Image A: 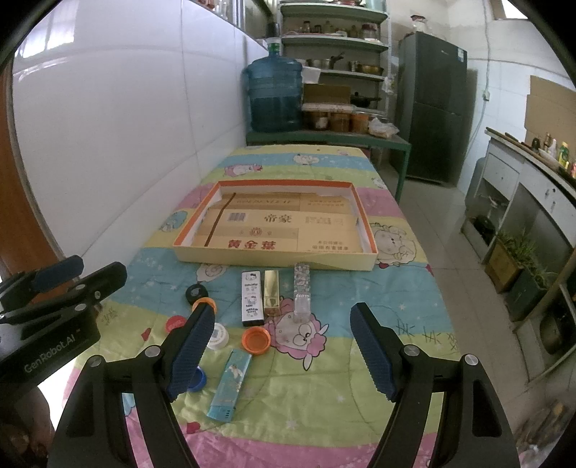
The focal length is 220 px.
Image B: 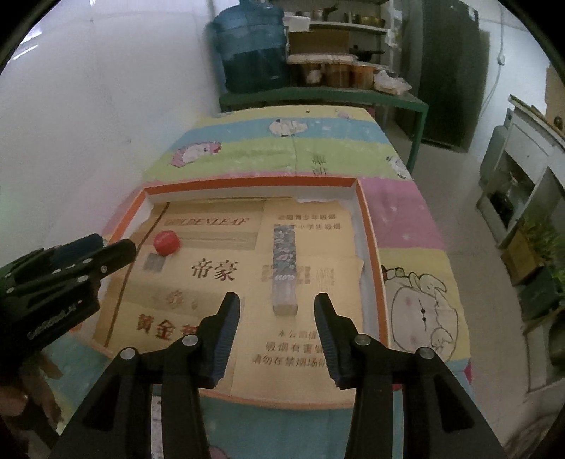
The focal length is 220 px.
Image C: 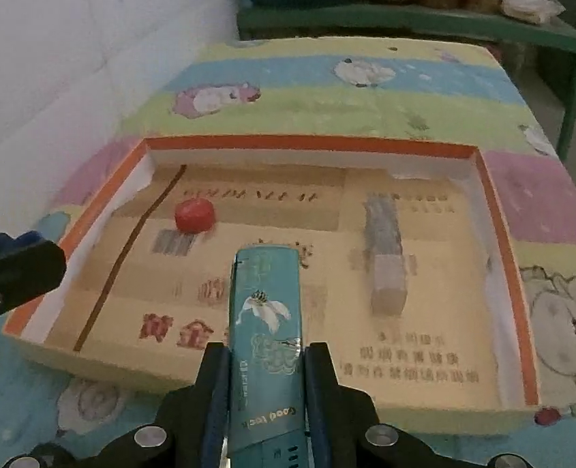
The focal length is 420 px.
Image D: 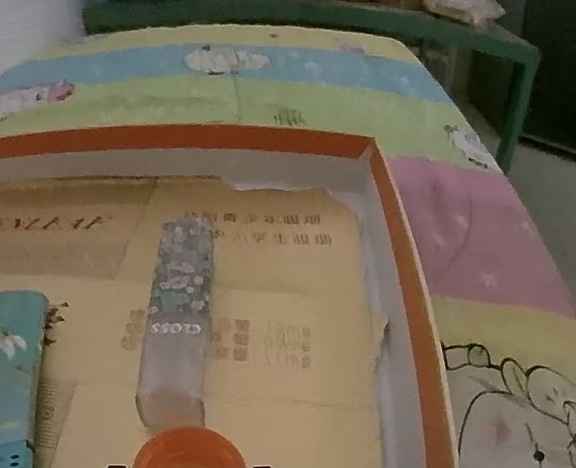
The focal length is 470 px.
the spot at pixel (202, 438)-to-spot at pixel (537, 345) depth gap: 6.9 centimeters.
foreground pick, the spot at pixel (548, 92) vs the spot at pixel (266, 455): The spot at pixel (266, 455).
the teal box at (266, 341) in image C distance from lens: 12.3 centimeters.
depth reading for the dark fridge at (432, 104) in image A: 132.7 centimeters.
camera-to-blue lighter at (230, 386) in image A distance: 17.9 centimeters.
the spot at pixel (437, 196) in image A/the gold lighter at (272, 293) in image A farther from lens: The spot at pixel (437, 196) in image A.
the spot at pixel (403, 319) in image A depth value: 23.7 centimeters.
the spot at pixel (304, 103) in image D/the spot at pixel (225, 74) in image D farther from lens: The spot at pixel (225, 74) in image D.
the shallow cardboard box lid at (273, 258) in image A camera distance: 30.2 centimeters.
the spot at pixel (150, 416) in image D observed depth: 12.6 centimeters.
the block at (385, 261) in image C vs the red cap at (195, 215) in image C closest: The block.
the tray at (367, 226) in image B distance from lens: 19.6 centimeters.
